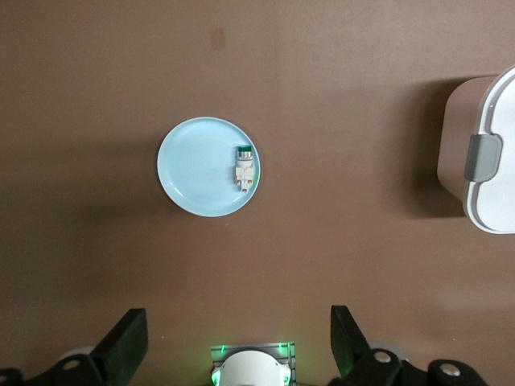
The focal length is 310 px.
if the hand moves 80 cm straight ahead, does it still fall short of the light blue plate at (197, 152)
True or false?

False.

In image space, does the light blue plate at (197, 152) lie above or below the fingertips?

Above.

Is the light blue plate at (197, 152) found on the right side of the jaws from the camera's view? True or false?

False.

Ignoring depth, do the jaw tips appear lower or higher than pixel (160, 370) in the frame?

Higher.

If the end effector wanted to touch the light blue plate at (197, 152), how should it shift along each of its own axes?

Left 10.3 cm; up 10.6 cm; forward 40.9 cm.

